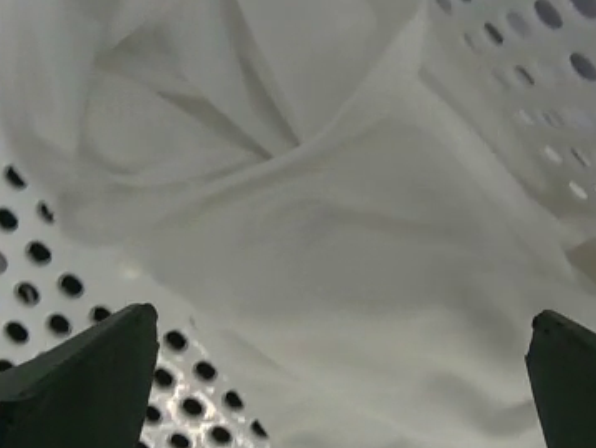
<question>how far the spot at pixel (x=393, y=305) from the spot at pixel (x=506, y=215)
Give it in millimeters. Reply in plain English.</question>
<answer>Measured in 3D, the distance from the spot at pixel (x=393, y=305) to the spot at pixel (x=506, y=215) is 37 mm.</answer>
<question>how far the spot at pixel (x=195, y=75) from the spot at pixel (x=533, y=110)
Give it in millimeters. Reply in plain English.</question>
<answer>Measured in 3D, the distance from the spot at pixel (x=195, y=75) to the spot at pixel (x=533, y=110) is 80 mm.</answer>
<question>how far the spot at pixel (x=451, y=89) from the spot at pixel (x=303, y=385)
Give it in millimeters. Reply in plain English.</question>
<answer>Measured in 3D, the distance from the spot at pixel (x=451, y=89) to the spot at pixel (x=303, y=385) is 87 mm.</answer>
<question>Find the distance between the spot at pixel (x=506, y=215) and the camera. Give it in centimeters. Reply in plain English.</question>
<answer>Relative to the camera, the spot at pixel (x=506, y=215) sits at a depth of 16.2 cm.</answer>
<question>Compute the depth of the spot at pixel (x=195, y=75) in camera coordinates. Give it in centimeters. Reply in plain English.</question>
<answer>Along the camera's viewing axis, the spot at pixel (x=195, y=75) is 16.1 cm out.</answer>
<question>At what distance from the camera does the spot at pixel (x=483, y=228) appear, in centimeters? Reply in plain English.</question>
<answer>The spot at pixel (x=483, y=228) appears at a camera distance of 16.3 cm.</answer>
